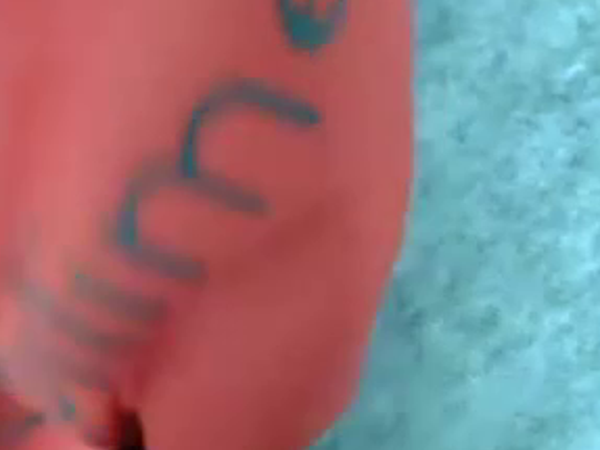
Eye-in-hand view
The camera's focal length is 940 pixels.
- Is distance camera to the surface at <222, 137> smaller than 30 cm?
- yes
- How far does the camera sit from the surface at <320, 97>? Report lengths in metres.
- 0.107 m
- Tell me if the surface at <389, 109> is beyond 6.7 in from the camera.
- no
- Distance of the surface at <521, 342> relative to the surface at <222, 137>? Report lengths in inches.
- 2.2 in
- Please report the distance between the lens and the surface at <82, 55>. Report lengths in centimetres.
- 10.3 cm
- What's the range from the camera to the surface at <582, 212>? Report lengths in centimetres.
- 12.7 cm
